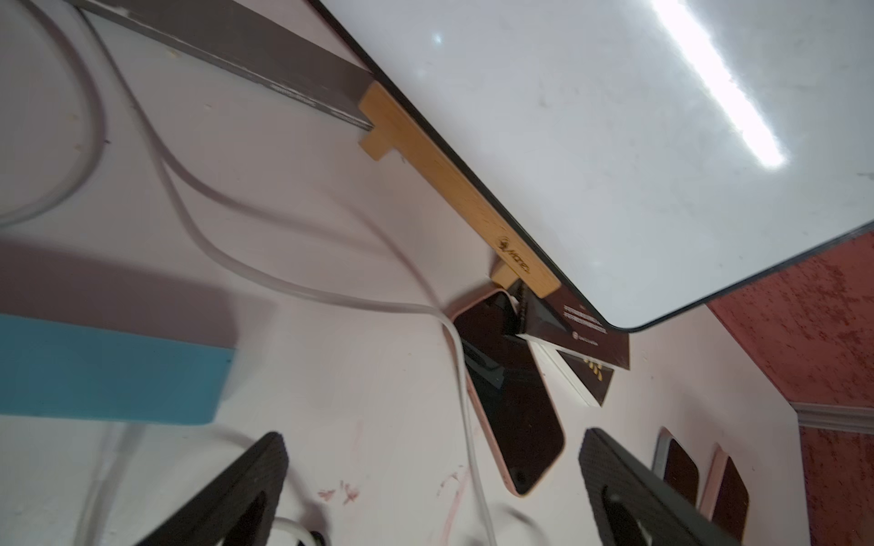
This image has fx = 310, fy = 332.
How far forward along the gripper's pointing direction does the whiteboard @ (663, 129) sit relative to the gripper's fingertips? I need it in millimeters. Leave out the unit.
142
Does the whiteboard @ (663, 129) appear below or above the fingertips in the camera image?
above
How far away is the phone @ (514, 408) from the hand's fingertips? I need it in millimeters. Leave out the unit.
183
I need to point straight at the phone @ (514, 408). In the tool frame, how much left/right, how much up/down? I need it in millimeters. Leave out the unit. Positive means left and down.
-68, 124
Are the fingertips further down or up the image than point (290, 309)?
down
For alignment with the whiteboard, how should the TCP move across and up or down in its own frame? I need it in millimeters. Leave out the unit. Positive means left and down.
-141, -76
